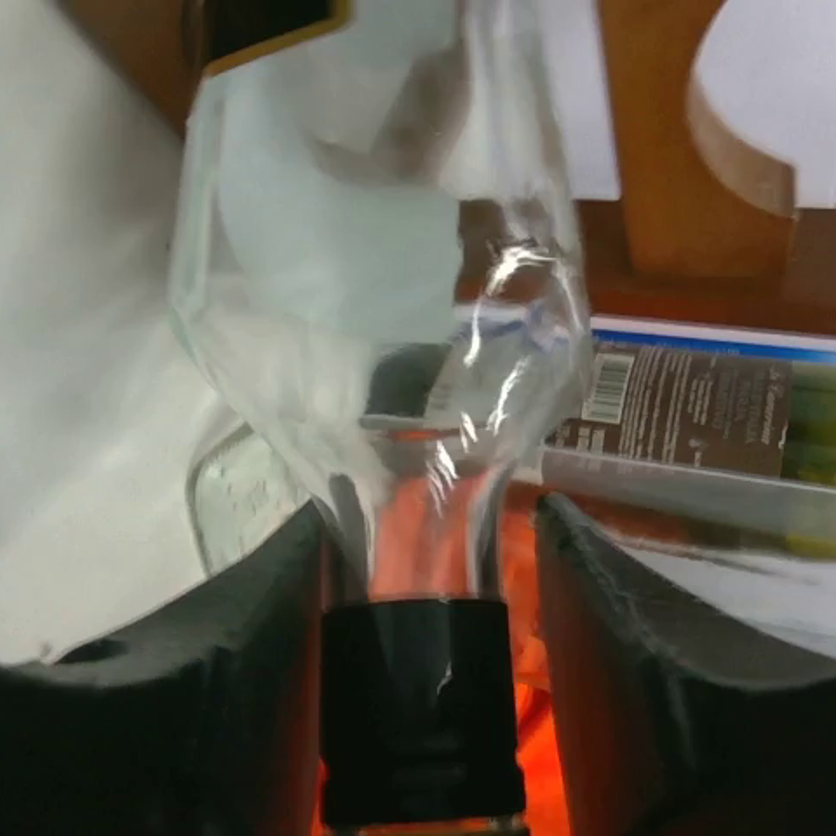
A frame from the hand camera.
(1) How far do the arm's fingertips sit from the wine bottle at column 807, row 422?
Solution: 160 millimeters
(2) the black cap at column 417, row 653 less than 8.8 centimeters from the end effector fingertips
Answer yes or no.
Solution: Yes
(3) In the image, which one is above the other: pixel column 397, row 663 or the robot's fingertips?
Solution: The robot's fingertips
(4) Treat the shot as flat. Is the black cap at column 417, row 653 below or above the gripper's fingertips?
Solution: Below
